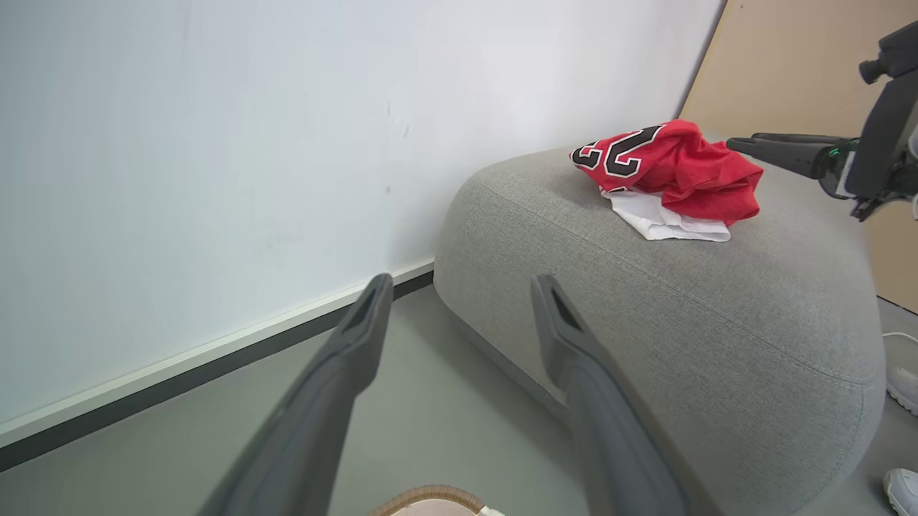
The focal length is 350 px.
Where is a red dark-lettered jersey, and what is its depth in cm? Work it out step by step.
Pixel: (658, 158)
Edge pixels: (598, 141), (754, 189)
Span in pixels = √((754 − 598)² + (189 − 141)²) = 163 px
True span ≈ 18.2 cm
Depth = focal length × true span / span in pixels = 350 × 18.2 / 163 = 39.1 cm
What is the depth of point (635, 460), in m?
0.061
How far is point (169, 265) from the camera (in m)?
0.402
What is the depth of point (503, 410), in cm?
56.0
